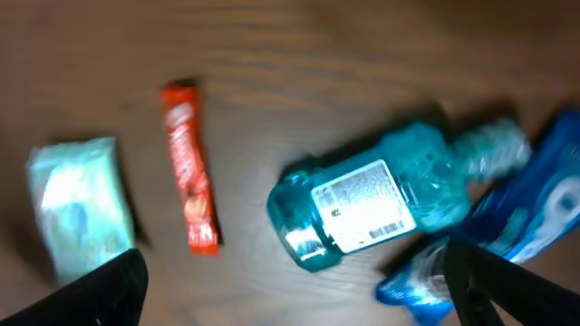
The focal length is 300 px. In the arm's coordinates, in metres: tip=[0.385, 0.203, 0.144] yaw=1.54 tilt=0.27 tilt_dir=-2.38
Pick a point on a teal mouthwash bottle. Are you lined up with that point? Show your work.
Teal mouthwash bottle: pixel (372, 204)
Where the gripper would land: (321, 170)
Gap right in the image ~ 0.037 m
Gap up in the image ~ -0.018 m
Image right, in the arm's axes = (cos(yaw), sin(yaw)) = (cos(1.54), sin(1.54)) = (0.031, 1.000)
Image up, in the arm's axes = (-sin(yaw), cos(yaw)) = (-1.000, 0.031)
Move = gap right * image right + gap up * image up = 0.037 * (0.031, 1.000) + (-0.018) * (-1.000, 0.031) = (0.019, 0.036) m
Goal = tip + move = (0.385, 0.203) + (0.019, 0.036) = (0.404, 0.239) m
Length of the move = sqrt(0.019**2 + 0.036**2) = 0.041 m
Lined up (within 0.02 m)? 0.041 >= 0.02, so no
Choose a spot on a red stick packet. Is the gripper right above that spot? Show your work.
Red stick packet: pixel (190, 167)
Where the gripper would land: (321, 170)
Gap right in the image ~ -0.110 m
Gap up in the image ~ -0.007 m
Image right, in the arm's axes = (cos(yaw), sin(yaw)) = (cos(1.54), sin(1.54)) = (0.031, 1.000)
Image up, in the arm's axes = (-sin(yaw), cos(yaw)) = (-1.000, 0.031)
Move = gap right * image right + gap up * image up = -0.110 * (0.031, 1.000) + (-0.007) * (-1.000, 0.031) = (0.004, -0.110) m
Goal = tip + move = (0.385, 0.203) + (0.004, -0.110) = (0.389, 0.093) m
Length of the move = sqrt(0.004**2 + (-0.110)**2) = 0.110 m
Lined up (within 0.02 m)? 0.110 >= 0.02, so no
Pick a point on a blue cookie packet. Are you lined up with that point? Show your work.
Blue cookie packet: pixel (535, 204)
Where the gripper would land: (321, 170)
Gap right in the image ~ 0.138 m
Gap up in the image ~ -0.014 m
Image right, in the arm's axes = (cos(yaw), sin(yaw)) = (cos(1.54), sin(1.54)) = (0.031, 1.000)
Image up, in the arm's axes = (-sin(yaw), cos(yaw)) = (-1.000, 0.031)
Move = gap right * image right + gap up * image up = 0.138 * (0.031, 1.000) + (-0.014) * (-1.000, 0.031) = (0.018, 0.138) m
Goal = tip + move = (0.385, 0.203) + (0.018, 0.138) = (0.403, 0.341) m
Length of the move = sqrt(0.018**2 + 0.138**2) = 0.139 m
Lined up (within 0.02 m)? 0.139 >= 0.02, so no
